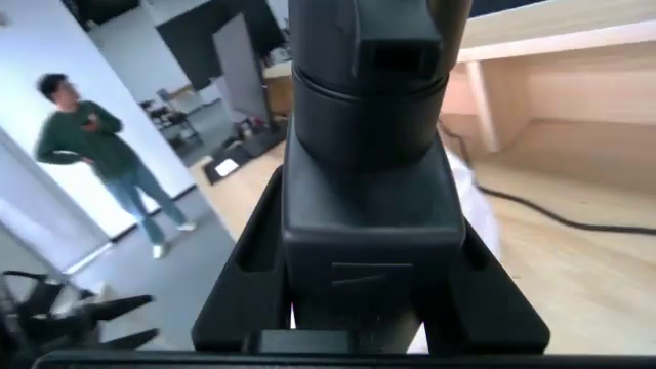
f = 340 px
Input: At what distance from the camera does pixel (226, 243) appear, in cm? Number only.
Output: 246.6
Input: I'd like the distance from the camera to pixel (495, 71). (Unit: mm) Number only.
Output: 509
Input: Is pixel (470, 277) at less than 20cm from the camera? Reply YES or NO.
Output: YES.
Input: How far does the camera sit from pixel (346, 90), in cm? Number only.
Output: 6.3
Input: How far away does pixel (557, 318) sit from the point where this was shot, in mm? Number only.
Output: 296
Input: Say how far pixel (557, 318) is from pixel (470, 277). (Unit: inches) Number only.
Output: 11.5
